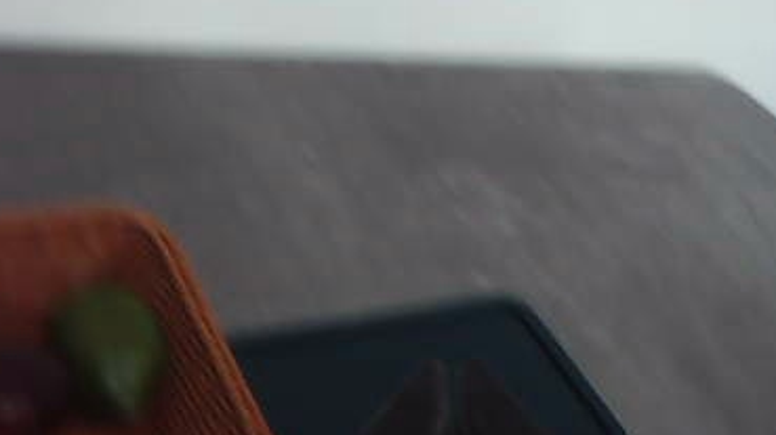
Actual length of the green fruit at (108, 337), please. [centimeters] 7 cm
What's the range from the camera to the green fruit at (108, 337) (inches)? 19 in
